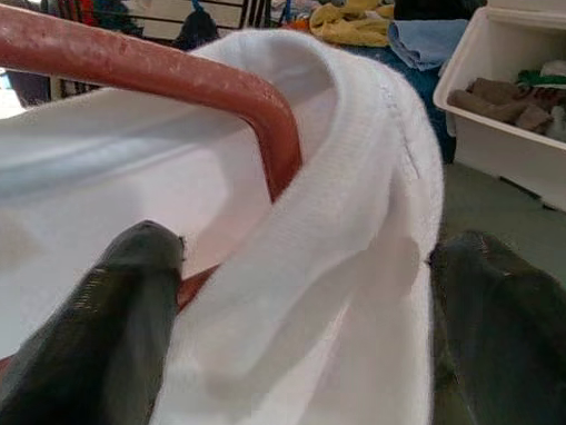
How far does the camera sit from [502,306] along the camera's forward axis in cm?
7.4

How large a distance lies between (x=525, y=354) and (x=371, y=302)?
0.049 meters

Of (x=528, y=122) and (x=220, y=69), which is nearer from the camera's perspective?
(x=220, y=69)

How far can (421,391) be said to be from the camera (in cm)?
12.0

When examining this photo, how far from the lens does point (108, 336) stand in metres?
0.062

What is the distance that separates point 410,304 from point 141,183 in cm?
7.2

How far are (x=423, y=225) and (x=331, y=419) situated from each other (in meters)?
0.061

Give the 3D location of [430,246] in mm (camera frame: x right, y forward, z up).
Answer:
(36, 110, -8)

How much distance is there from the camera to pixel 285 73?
93 millimetres

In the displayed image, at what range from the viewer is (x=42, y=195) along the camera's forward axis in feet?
0.338

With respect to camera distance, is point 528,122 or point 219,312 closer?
point 219,312

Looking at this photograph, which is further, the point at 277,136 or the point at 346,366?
the point at 346,366

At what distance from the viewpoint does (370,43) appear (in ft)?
3.342

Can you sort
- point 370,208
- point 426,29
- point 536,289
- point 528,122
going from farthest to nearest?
point 426,29
point 528,122
point 370,208
point 536,289

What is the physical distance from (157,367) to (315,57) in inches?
2.61

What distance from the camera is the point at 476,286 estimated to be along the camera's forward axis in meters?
0.081

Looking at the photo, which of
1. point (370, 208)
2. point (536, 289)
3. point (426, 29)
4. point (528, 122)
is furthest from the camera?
point (426, 29)

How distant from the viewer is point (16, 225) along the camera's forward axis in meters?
0.106

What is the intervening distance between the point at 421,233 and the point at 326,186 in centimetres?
3.3

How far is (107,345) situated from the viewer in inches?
2.40

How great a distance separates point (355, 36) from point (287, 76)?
101.3cm

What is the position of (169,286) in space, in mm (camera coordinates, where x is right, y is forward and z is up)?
(-21, 82, -14)

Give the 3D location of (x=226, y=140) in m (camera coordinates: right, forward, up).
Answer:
(-0.013, 0.107, 0.017)
